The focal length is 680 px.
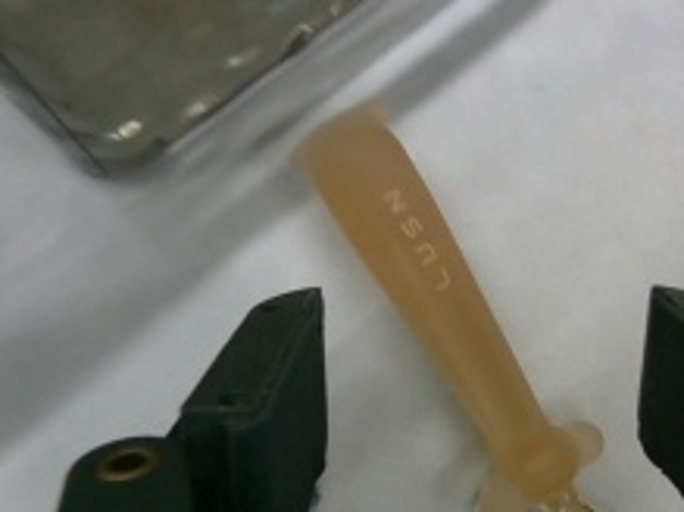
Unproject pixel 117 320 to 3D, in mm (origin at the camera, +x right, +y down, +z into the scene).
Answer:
(-41, 12, 129)

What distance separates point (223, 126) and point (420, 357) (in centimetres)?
6.0

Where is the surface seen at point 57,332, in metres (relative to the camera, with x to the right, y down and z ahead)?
(-0.051, 0.014, 0.128)

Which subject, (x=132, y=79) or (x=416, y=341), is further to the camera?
(x=416, y=341)

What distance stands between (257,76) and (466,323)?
0.205 feet

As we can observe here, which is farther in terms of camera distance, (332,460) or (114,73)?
(332,460)

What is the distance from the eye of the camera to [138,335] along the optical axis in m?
0.129

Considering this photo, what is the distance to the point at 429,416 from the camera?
0.127 meters

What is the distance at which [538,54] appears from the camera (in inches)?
5.73

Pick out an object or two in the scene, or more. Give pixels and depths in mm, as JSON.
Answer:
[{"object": "spoon", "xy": [441, 291], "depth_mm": 122}, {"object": "bin", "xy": [157, 23], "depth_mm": 99}]

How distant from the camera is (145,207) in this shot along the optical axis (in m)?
0.134

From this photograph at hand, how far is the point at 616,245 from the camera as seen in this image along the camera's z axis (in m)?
0.137

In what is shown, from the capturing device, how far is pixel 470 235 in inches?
5.35

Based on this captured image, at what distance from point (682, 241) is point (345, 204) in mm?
74

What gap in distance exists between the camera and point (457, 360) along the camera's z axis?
122 mm

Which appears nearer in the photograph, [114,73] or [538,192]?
[114,73]

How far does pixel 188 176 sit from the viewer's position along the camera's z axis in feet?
0.445

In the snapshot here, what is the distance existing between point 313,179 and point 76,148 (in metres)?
0.040
